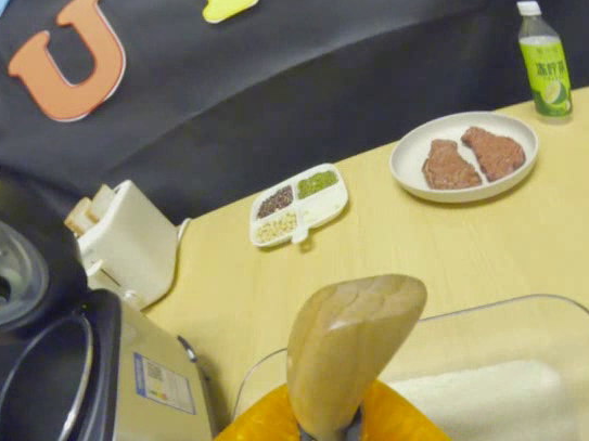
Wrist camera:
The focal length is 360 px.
Q1. how far away is the spot at pixel column 196, row 258 from the camera in this shot
1: 141 cm
2: 90 cm
3: 57 cm
4: 37 cm
A1. 3: 57 cm

Q2. Would you say the spot at pixel column 535, row 202 is behind the spot at pixel column 258, row 133, depth-wise, from the camera's view?
1: No
2: Yes
A2. 1: No

Q3. camera to the spot at pixel column 118, row 240 distance pls
1: 16 cm
2: 26 cm
3: 9 cm
4: 45 cm
A3. 4: 45 cm

Q4. Does the spot at pixel column 497, row 209 appear deeper in the image than the spot at pixel column 376, row 217?
1: Yes
2: No
A4. 2: No

Q5. How far off is the spot at pixel column 456, row 28 from whoever took this picture?
1: 51 cm
2: 25 cm
A5. 1: 51 cm

Q6. Taking depth into account, what's the distance between the spot at pixel column 118, row 240 and the spot at pixel column 497, row 209?
1: 50 cm
2: 15 cm
3: 8 cm
4: 27 cm
A6. 1: 50 cm

Q7. Distance from the spot at pixel column 456, row 28 to the spot at pixel column 535, row 202?
1: 27 cm
2: 44 cm
3: 71 cm
A7. 2: 44 cm

